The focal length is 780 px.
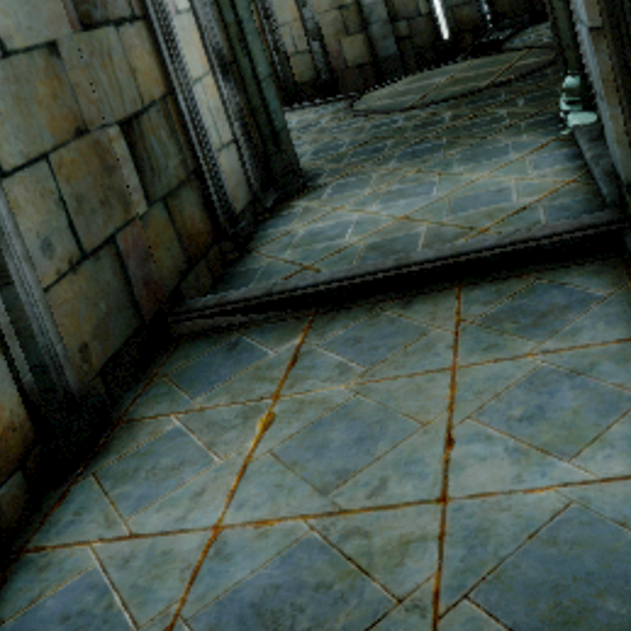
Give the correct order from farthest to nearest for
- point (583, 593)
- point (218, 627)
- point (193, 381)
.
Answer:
point (193, 381), point (218, 627), point (583, 593)

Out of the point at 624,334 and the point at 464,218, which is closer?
the point at 624,334

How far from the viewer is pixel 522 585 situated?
8.74ft

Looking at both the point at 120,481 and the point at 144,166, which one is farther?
the point at 144,166

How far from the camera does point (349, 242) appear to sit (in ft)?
20.0

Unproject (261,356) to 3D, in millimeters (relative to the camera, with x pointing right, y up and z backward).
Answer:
(-313, -200, -4724)

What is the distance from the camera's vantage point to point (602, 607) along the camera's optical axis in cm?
250

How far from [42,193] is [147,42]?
2001 millimetres

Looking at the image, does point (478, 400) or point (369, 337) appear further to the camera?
point (369, 337)

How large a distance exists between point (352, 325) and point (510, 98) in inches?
219

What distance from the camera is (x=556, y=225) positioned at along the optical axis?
4725 mm

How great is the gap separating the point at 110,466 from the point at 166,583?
1.05 meters

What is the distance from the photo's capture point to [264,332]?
5030 millimetres

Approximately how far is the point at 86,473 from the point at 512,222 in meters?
3.15

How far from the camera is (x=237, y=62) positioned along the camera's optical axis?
24.4 ft

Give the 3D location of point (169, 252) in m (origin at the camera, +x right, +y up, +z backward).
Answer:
(-1.04, 0.48, -5.58)

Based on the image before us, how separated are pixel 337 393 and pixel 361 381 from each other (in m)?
0.14

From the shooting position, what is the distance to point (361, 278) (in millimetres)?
5040

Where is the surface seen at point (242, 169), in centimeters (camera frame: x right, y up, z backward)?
(-68, 139, -716)

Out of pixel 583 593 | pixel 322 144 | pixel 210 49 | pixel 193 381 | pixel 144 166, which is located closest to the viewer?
pixel 583 593

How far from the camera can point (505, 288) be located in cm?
454

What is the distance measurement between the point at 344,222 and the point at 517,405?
3.35 m

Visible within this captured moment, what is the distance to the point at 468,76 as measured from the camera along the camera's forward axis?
11395 mm
